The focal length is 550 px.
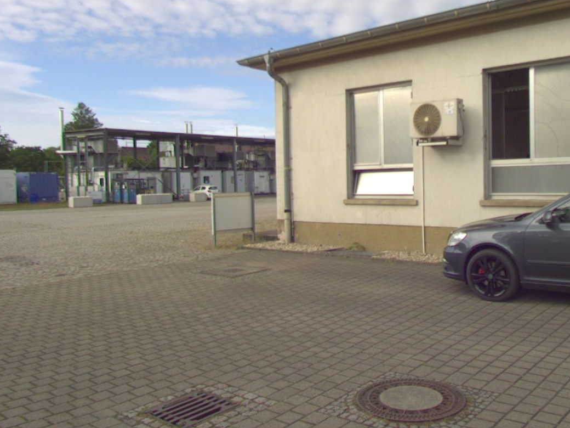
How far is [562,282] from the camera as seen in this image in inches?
227

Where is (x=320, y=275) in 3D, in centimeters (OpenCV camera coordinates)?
(59, 95, 879)

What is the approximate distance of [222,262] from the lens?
10763 mm

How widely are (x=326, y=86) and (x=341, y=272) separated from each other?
4.46 meters

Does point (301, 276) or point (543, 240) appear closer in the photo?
point (543, 240)

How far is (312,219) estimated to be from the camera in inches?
475

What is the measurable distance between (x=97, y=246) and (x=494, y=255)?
467 inches

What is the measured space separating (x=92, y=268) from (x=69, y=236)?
34.1 ft

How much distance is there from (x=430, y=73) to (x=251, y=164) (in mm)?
64342

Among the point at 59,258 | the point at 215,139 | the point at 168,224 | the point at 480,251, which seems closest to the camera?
the point at 480,251

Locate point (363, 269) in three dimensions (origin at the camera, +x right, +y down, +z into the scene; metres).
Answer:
(1.34, 0.91, 9.21)

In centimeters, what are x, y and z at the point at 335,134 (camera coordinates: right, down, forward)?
(109, -165, 1149)

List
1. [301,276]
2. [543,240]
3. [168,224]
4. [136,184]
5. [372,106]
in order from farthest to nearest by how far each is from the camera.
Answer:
[136,184] > [168,224] > [372,106] > [301,276] > [543,240]

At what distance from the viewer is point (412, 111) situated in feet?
33.5

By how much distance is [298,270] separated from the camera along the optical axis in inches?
370

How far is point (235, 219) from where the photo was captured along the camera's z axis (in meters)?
13.7

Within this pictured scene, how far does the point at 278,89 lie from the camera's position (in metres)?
12.6

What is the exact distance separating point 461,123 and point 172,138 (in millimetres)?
51881

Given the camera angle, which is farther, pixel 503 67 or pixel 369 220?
pixel 369 220

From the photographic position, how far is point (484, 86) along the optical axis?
9158 millimetres

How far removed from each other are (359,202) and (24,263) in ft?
23.3

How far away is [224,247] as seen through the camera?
1335 centimetres

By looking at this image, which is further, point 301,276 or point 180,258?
point 180,258
